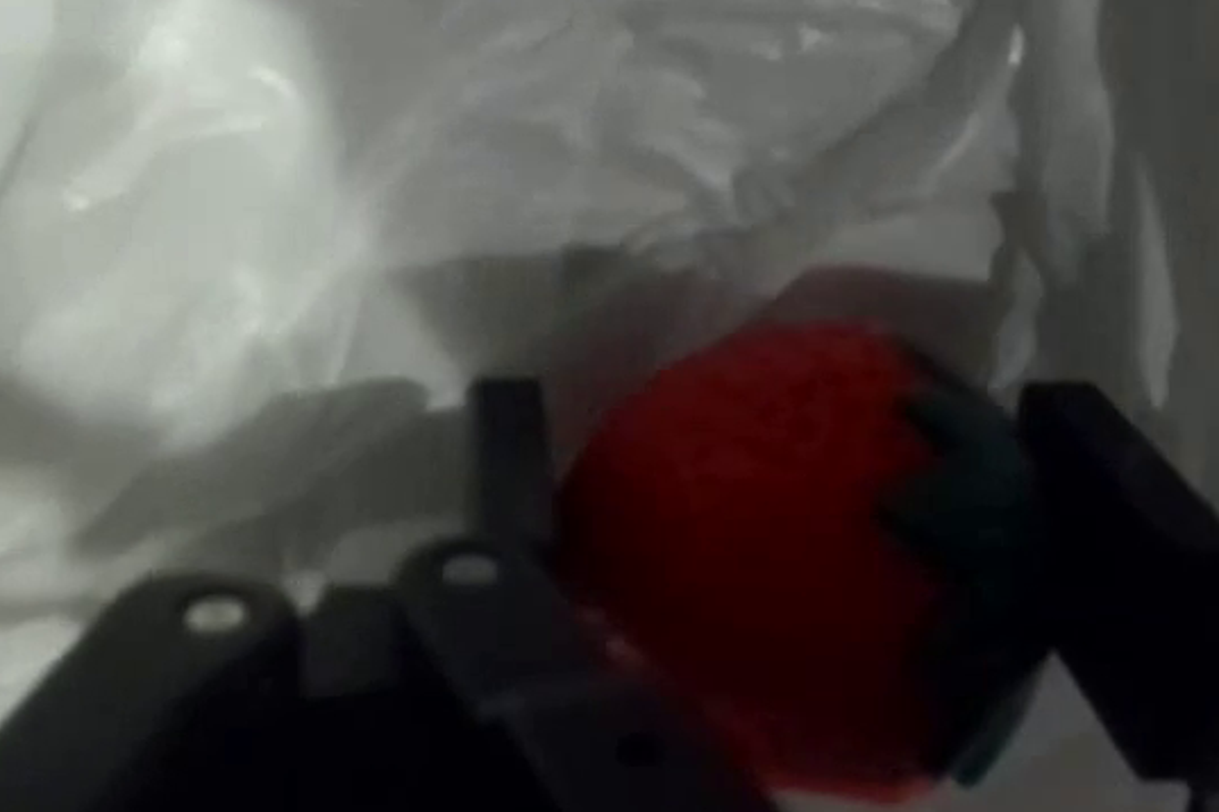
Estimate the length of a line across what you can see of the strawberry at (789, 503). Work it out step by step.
True span ≈ 4.3 cm
Opposite edges: (659, 373), (1011, 724)
Span in pixels = √((1011 - 659)² + (724 - 373)²) = 497 px
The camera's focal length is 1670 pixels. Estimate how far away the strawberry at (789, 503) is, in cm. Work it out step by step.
Distance from the camera = focal length × true span / span in pixels = 1670 × 4.3 / 497 = 14.4 cm
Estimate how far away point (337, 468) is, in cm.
17.0
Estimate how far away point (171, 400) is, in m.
0.17
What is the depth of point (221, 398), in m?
0.17
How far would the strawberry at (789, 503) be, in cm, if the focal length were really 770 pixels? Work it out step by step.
Distance from the camera = focal length × true span / span in pixels = 770 × 4.3 / 497 = 6.7 cm
